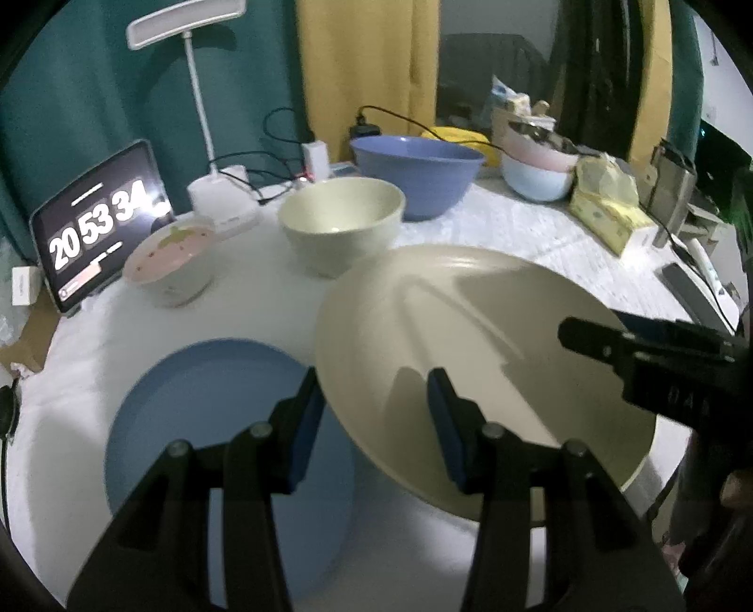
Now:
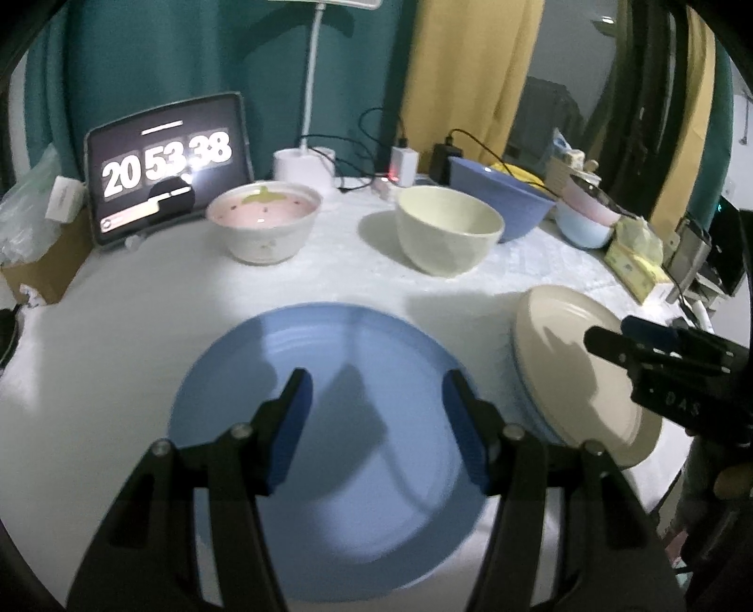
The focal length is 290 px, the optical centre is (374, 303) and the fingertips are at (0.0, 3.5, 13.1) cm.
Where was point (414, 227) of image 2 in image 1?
[295, 236]
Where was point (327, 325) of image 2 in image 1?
[219, 361]
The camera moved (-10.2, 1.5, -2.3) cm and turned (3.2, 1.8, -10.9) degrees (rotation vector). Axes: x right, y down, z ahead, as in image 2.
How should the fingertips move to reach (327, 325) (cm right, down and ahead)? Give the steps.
In image 1: (219, 361)
Lens distortion: too large to triangulate
Estimated depth ~ 21.6 cm
Right of the camera = (x - centre x) * depth / focal length = (327 - 374) * 21.6 / 290 = -3.5 cm
Down from the camera = (y - centre y) * depth / focal length = (325 - 303) * 21.6 / 290 = 1.6 cm
Offset = (right, down, depth) - fingertips = (-3.5, 1.6, 21.6) - (0.0, 3.5, 13.1) = (-3.5, -1.9, 8.5) cm
Between the fingers? no
